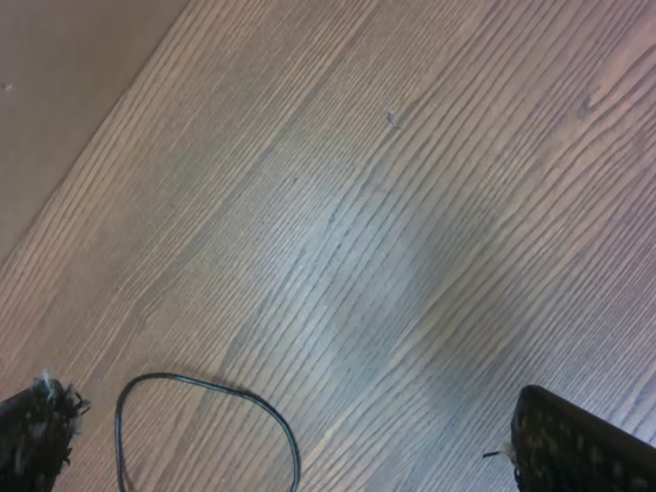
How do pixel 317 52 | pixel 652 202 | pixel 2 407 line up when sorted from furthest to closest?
1. pixel 317 52
2. pixel 652 202
3. pixel 2 407

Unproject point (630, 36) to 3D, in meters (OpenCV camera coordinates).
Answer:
(0.258, -0.179, 0.392)

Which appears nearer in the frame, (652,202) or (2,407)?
(2,407)

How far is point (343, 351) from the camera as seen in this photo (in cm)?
40.3

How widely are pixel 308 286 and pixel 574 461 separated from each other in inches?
13.37

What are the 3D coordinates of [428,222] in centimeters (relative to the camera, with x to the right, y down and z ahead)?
(8.9, -2.1, 40.2)

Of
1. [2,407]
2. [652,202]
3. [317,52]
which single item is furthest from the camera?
[317,52]

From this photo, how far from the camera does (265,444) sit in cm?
40.5

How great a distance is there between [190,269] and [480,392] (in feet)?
0.939

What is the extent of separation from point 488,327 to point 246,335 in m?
0.216

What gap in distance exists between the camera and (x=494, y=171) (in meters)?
0.398

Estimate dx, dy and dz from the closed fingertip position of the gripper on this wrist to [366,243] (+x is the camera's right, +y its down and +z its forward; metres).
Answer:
(0.041, -0.036, 0.313)

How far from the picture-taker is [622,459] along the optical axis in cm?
6.7

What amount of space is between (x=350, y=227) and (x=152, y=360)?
23.3cm

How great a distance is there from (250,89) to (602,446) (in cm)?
42.7

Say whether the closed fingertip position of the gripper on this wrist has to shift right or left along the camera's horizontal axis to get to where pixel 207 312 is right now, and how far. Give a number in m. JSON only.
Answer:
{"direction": "left", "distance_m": 0.111}

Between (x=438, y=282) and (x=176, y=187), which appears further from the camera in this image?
(x=176, y=187)

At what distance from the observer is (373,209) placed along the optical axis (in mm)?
410

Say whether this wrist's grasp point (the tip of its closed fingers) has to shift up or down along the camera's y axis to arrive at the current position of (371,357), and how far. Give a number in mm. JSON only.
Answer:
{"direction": "down", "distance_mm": 65}

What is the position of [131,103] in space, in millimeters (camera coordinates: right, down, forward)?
(-208, -151, 455)

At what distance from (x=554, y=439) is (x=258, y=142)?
0.389 meters

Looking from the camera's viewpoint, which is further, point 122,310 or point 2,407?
point 122,310

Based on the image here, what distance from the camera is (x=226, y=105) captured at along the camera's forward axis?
439 mm

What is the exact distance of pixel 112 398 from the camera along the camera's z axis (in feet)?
1.408

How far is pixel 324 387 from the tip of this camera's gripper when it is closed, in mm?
321

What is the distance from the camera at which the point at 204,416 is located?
0.415 meters

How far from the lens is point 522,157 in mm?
396
